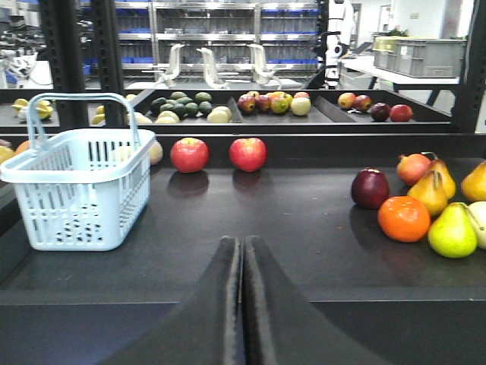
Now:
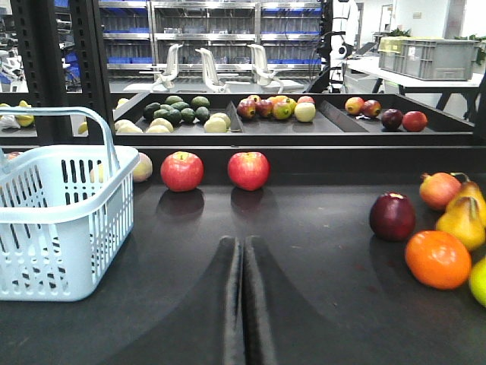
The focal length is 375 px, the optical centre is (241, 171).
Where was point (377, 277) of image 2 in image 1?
[354, 235]
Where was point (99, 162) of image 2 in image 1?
[120, 143]
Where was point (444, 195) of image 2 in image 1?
[417, 172]
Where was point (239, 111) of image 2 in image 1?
[239, 105]
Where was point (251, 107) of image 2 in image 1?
[251, 102]
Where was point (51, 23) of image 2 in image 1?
[73, 24]
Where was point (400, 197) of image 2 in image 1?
[376, 171]
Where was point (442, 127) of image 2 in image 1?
[424, 118]
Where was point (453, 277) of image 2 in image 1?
[415, 232]
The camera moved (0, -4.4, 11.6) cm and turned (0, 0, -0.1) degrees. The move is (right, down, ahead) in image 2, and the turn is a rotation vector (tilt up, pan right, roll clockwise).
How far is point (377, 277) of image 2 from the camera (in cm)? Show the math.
Same point in image 1: (354, 235)
Lens distortion: small
Without the rotation = (354, 235) rotated by (0, 0, 0.1) degrees = (354, 235)
Disparity in y = 235 − 277 = -42 px
Pixels from centre = 235 − 171 = 64 px
Depth = (focal length × move down − pixels from centre × move ahead) ÷ disparity = (375 × (-4.4) − 64 × 11.6) ÷ (-42) = (-1650 − 742.4) ÷ (-42) = -2392.4 ÷ (-42) = 57.0 cm
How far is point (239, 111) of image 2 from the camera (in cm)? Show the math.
Same point in image 1: (239, 105)
Lens distortion: small
Without the rotation = (239, 105) rotated by (0, 0, 0.1) degrees = (239, 105)
Disparity in y = 105 − 111 = -6 px, too small to triangulate
Estimated depth ≈ 151.0 cm
